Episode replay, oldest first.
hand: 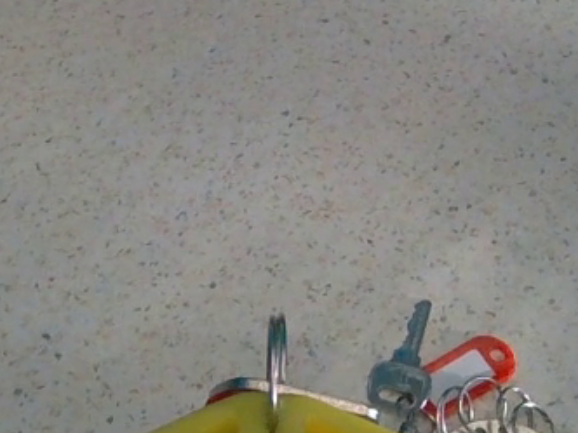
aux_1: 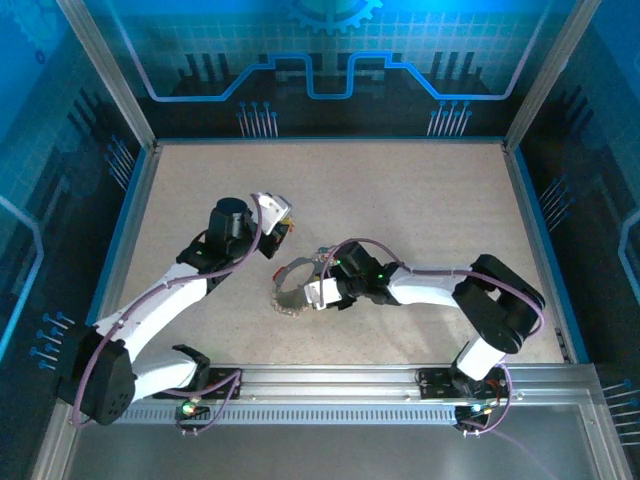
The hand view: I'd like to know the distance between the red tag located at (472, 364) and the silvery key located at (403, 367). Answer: ~2.9 centimeters
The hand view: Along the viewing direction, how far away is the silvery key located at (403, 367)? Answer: ~28.9 centimeters
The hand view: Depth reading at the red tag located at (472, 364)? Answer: ~29.0 centimeters
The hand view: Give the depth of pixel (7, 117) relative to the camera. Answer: ~38.7 centimeters
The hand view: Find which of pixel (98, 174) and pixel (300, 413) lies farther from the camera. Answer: pixel (98, 174)
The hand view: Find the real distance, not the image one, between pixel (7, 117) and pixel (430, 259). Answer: ~25.2 centimeters
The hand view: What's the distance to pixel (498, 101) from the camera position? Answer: ~36.9 centimeters
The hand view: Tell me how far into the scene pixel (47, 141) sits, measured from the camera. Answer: ~37.5 centimeters
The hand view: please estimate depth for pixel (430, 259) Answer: ~31.9 centimeters
